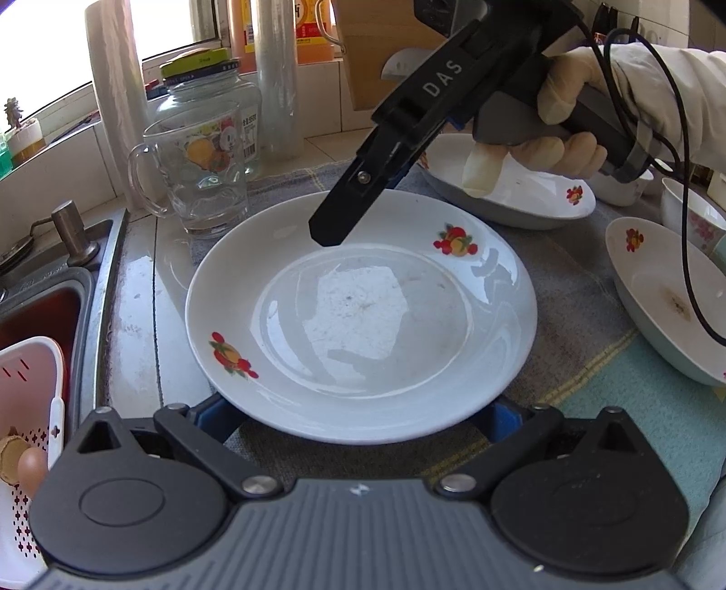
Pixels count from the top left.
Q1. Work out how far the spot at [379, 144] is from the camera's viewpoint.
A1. about 11.5 centimeters

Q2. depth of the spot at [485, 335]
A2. about 16.0 centimeters

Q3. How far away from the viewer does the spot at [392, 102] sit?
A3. about 10.3 centimeters

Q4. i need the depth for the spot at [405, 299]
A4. about 19.0 centimeters

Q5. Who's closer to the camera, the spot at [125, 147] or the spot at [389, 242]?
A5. the spot at [389, 242]

